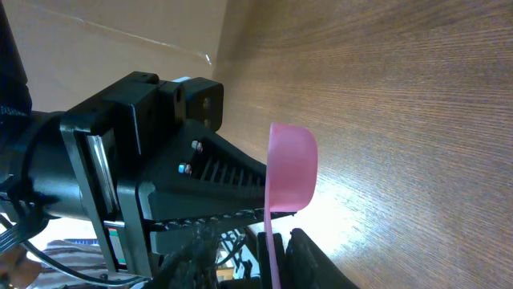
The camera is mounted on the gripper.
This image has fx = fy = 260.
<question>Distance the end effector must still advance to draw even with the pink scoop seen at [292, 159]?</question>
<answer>3.5 centimetres along the approach axis.</answer>
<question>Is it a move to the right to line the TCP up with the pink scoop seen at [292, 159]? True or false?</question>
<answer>true</answer>
